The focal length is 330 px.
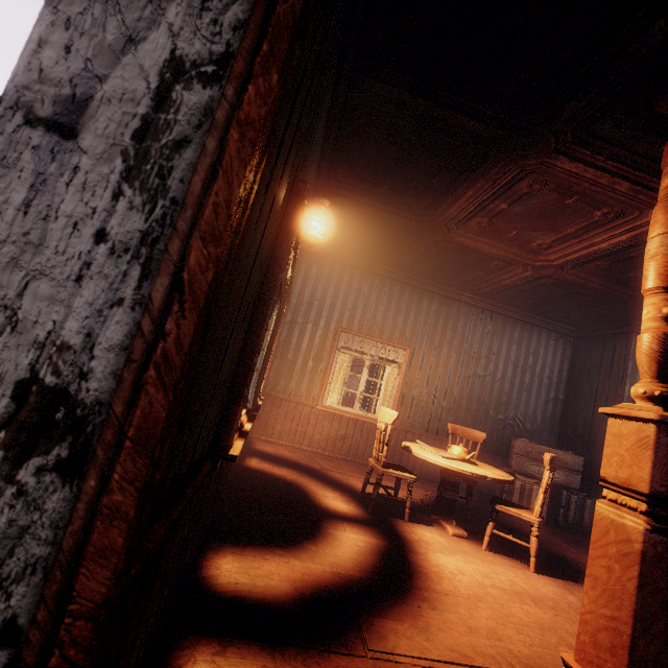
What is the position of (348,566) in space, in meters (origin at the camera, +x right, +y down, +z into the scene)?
(0.11, 1.83, 2.63)

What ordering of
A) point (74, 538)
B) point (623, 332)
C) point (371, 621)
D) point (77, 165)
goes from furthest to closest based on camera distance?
point (623, 332)
point (371, 621)
point (77, 165)
point (74, 538)

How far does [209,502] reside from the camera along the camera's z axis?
2023mm

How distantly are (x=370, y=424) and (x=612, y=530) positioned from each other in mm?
4859

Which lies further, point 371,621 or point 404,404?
point 404,404

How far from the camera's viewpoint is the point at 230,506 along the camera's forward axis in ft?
10.2

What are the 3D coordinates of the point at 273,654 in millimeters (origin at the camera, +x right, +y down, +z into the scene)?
(-294, 1574, 1638)

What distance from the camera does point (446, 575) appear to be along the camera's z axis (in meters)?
2.91

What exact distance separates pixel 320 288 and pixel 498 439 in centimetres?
491

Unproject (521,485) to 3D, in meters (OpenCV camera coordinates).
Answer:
(3.21, 2.60, 5.72)

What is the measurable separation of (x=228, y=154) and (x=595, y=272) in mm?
6150

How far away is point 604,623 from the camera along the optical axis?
1.79 m

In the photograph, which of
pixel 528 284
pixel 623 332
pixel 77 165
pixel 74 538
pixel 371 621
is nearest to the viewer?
pixel 74 538

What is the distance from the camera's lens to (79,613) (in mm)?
382

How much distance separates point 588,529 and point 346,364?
512 cm

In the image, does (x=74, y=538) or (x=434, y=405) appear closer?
(x=74, y=538)

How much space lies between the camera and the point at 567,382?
747 centimetres

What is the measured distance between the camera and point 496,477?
149 inches

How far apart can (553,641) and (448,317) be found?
5.49m

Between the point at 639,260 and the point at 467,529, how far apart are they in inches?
165

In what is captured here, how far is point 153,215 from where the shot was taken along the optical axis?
444mm

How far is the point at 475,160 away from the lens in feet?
11.4

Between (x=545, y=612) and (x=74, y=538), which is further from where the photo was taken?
(x=545, y=612)
